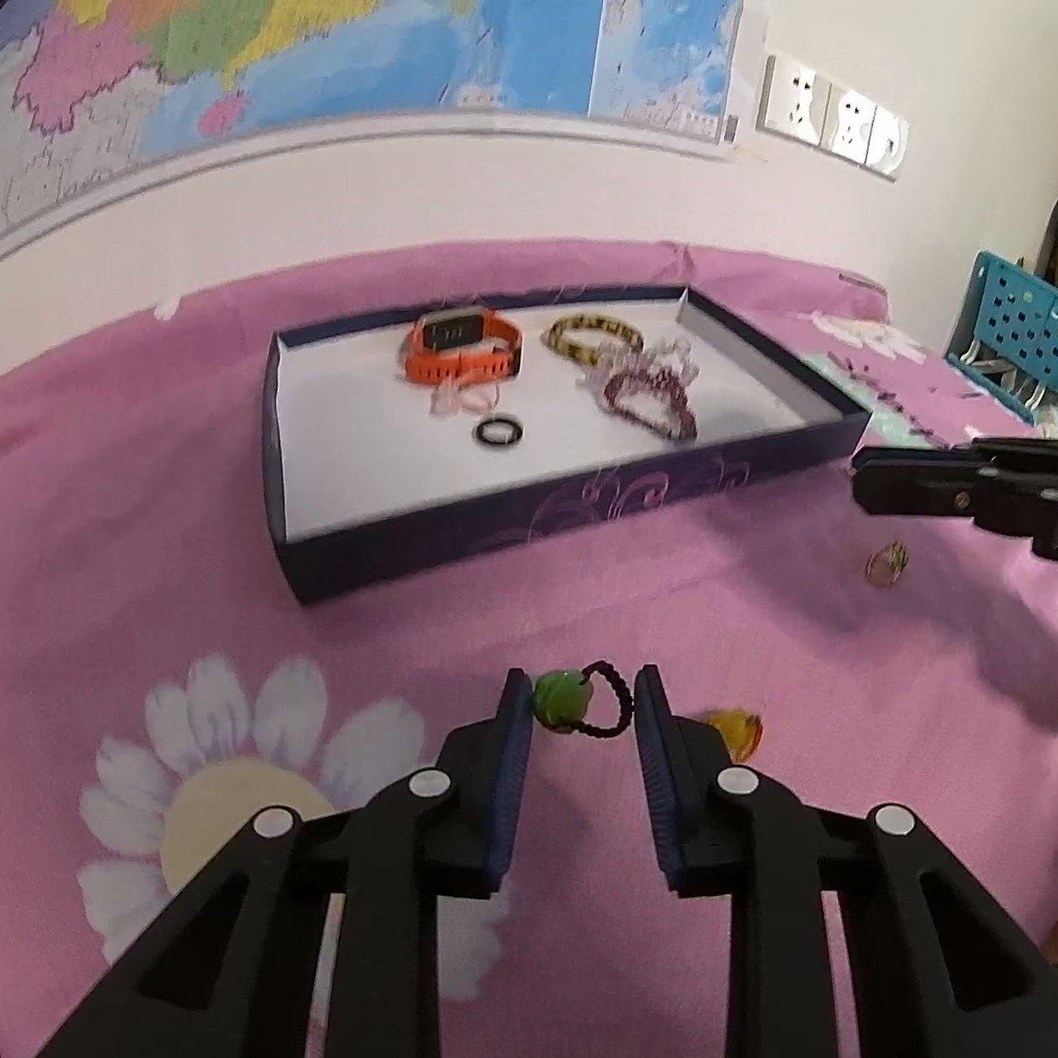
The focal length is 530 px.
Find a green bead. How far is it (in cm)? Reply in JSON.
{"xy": [564, 693], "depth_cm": 11.8}
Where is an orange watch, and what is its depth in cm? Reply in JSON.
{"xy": [474, 328], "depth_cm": 29.9}
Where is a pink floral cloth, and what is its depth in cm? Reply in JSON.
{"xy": [181, 701], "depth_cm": 13.1}
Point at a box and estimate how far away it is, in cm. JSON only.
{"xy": [374, 486], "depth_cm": 21.0}
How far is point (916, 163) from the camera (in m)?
0.436
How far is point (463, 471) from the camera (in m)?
0.223
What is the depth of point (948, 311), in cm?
67.7
